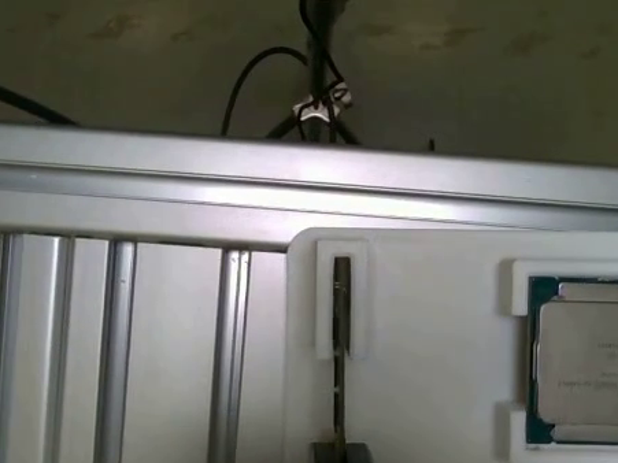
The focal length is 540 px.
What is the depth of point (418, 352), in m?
0.178
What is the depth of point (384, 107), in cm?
105.8
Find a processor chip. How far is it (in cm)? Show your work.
Position in the image: (600, 333)
Opposite edges: (600, 443), (603, 280)
Size in the image = sqrt((603 - 600)**2 + (443 - 280)**2) = 163 px
True size ~ 5.1 cm
Depth = focal length * true size / size in the image = 540 * 5.1 / 163 = 16.9 cm
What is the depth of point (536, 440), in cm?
16.8
